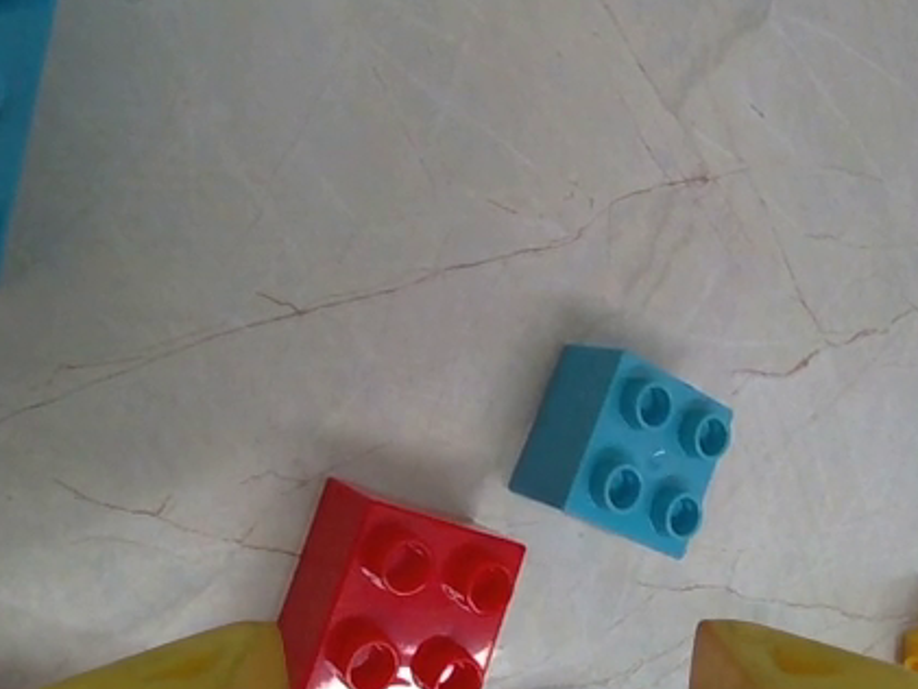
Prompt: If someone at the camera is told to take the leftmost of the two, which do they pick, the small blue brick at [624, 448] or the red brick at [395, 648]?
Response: the red brick

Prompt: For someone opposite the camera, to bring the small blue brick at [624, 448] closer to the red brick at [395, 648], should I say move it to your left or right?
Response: right

